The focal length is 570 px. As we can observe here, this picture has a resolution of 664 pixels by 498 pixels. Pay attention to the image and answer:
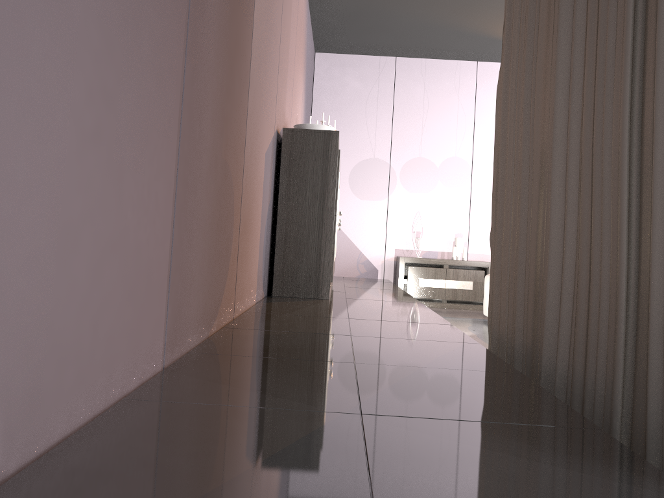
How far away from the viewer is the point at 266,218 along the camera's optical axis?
3423 millimetres

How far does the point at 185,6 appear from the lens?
1.51 meters

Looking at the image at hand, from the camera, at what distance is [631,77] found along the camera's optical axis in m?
1.46

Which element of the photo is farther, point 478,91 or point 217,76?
point 478,91

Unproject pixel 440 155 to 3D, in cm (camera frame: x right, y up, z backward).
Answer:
(133, 80, -702)

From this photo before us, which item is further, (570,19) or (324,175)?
(324,175)

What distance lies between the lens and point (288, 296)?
3.63 metres

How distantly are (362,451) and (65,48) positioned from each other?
0.81 m

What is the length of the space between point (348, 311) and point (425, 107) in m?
4.55

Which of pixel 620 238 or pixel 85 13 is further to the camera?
pixel 620 238

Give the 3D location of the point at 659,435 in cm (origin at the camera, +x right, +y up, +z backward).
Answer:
(72, -47, -127)

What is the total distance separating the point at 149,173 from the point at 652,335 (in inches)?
46.9

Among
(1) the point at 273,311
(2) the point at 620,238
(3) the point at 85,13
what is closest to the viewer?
(3) the point at 85,13

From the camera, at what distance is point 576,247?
1757 millimetres

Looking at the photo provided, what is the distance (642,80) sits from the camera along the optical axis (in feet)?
4.80

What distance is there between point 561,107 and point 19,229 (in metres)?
1.71

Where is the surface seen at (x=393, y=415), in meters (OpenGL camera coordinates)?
(0.13, -0.41, -1.19)

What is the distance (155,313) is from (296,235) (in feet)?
7.38

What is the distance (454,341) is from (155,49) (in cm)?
154

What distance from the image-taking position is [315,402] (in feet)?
4.13

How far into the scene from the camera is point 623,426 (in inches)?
56.5

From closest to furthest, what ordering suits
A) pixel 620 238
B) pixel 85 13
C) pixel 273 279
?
pixel 85 13, pixel 620 238, pixel 273 279

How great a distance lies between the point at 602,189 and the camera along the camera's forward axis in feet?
5.23
